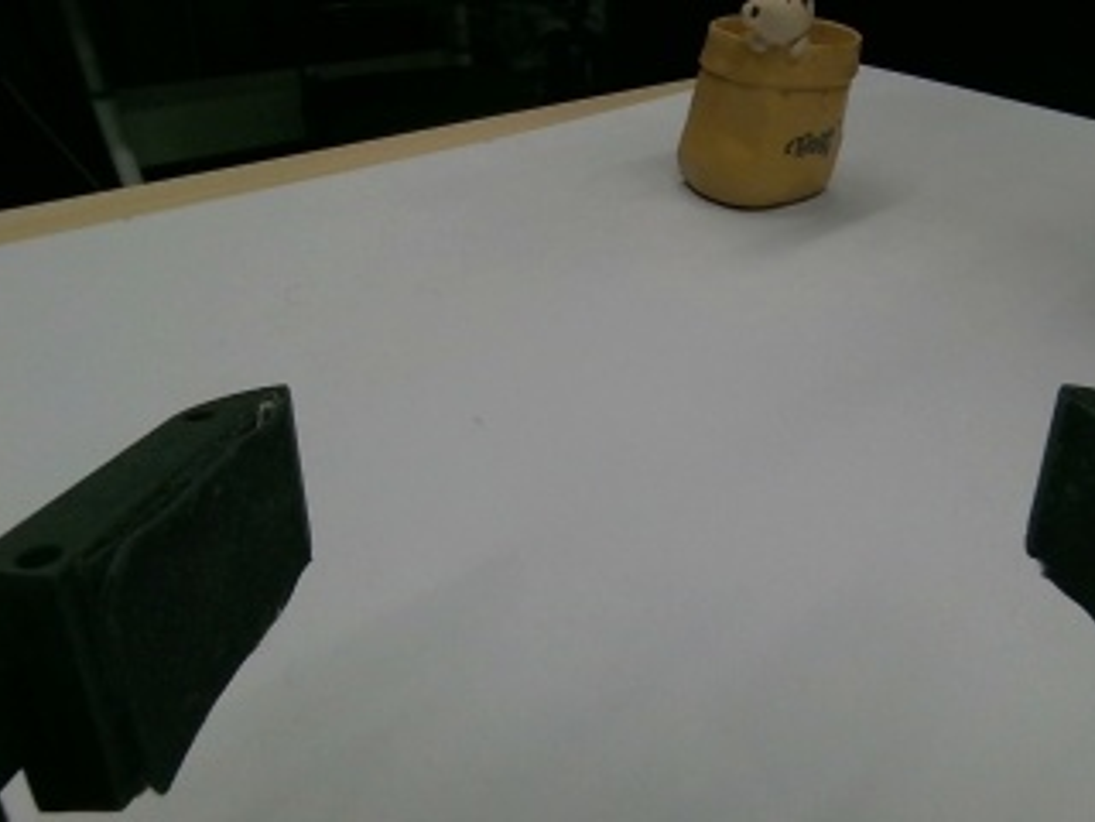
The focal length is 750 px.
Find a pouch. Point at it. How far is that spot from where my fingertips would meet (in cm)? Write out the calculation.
Where the fingertips would meet: pixel (682, 424), depth ≈ 11.2 cm
Pouch: pixel (768, 111), depth ≈ 34.7 cm
Forward = object depth − fingertip depth = 34.7 − 11.2 = 23.5 cm
Right of the fingertips ≈ 6.1 cm
Down from the fingertips ≈ -14.3 cm
Total distance = √(forward² + right² + down²) = √(23.5² + 6.1² + (-14.3)²) = 28.2 cm
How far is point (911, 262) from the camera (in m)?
0.340
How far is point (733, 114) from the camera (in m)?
0.355
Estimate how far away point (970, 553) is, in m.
0.198
